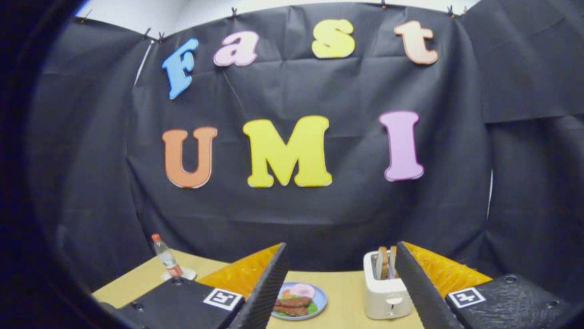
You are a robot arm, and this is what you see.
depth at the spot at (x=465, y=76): 621 mm
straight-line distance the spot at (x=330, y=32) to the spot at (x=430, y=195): 949 mm
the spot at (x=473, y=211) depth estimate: 633 mm
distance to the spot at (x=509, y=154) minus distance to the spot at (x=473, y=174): -152 mm
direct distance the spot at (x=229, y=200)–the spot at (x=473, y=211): 1034 mm
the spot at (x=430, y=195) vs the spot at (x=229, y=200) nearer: the spot at (x=430, y=195)
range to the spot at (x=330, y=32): 805 mm
